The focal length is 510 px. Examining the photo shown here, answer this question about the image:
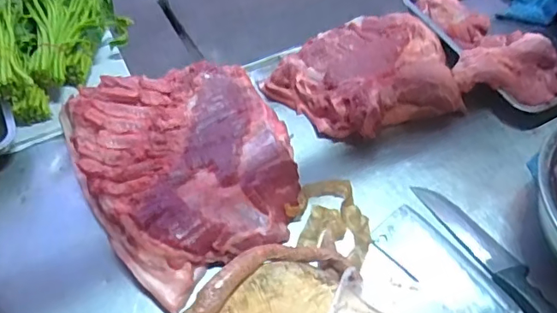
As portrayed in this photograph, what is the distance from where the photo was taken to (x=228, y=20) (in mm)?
2213

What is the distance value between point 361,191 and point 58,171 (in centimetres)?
50.6

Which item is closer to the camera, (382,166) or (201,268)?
(201,268)

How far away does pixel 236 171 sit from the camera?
2.588 ft

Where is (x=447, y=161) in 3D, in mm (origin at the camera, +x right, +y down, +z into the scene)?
(289, 8, 892)

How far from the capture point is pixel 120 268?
28.35 inches

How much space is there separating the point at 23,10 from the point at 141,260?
0.547 metres

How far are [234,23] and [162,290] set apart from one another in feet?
5.621

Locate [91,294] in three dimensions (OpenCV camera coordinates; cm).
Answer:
(-26.3, 19.4, 69.8)

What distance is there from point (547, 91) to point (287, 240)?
54.7 cm

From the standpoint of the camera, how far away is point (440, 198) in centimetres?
84.3

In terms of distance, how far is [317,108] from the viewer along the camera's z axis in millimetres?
899

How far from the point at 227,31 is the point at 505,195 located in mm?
1590

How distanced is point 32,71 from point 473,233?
2.539 ft

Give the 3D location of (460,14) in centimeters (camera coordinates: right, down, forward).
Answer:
(37.0, -29.0, 106.4)

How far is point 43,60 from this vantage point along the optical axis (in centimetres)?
87.1

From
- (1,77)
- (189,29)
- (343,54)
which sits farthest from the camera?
(189,29)

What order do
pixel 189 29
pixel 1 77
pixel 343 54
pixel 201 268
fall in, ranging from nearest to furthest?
pixel 201 268 → pixel 1 77 → pixel 343 54 → pixel 189 29

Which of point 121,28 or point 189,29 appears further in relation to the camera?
point 189,29

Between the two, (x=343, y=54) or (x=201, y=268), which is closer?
(x=201, y=268)

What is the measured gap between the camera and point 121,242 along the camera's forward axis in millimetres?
726

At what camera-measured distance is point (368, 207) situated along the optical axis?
2.760 feet

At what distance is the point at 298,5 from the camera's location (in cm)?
263.6
